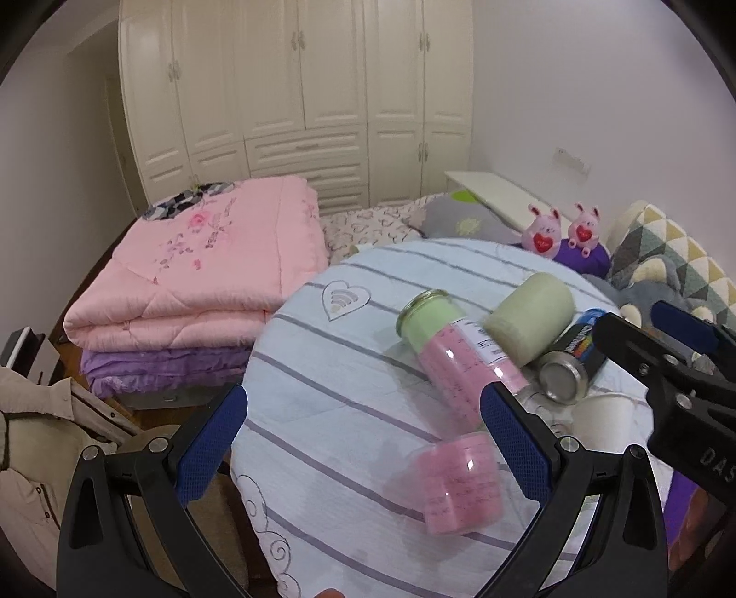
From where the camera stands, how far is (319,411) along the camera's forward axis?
0.792 ft

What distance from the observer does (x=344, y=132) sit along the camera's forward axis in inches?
60.83

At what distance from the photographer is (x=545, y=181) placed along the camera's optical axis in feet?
3.859

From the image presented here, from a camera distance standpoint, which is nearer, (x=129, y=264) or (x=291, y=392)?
(x=291, y=392)

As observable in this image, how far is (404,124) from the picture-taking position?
1578mm

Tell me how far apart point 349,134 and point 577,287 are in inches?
64.67

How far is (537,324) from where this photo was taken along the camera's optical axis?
23.8 cm

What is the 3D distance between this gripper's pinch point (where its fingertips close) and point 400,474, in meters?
0.124

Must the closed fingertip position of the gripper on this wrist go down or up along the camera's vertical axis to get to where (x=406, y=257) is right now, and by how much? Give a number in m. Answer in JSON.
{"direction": "up", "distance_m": 0.102}

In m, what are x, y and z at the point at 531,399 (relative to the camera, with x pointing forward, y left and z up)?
(0.234, -0.170, -0.096)

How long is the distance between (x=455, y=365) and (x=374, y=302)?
0.153m

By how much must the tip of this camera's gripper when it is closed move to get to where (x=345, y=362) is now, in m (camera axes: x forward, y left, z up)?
(0.150, 0.015, -0.025)

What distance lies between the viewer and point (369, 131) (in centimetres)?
157.5

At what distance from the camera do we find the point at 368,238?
127.8 centimetres

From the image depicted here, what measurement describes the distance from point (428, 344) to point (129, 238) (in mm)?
1260

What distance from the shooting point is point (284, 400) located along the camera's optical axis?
249mm

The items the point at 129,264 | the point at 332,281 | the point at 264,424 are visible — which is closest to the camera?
the point at 264,424

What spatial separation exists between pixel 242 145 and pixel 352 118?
0.703 m

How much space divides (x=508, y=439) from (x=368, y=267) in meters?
0.334

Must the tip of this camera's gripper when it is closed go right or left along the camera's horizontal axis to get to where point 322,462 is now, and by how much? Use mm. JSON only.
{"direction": "left", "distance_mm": 31}

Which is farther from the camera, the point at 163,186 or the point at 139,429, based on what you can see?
the point at 163,186

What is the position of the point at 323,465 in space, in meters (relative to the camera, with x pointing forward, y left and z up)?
(0.202, 0.031, -0.132)

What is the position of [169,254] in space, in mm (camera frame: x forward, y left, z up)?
(756, 617, 156)

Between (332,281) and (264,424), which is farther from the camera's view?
(332,281)

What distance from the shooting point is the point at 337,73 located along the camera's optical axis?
1277 mm

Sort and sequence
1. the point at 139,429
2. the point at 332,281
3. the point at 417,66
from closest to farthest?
the point at 332,281 → the point at 139,429 → the point at 417,66

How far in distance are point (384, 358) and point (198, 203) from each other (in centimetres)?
114.8
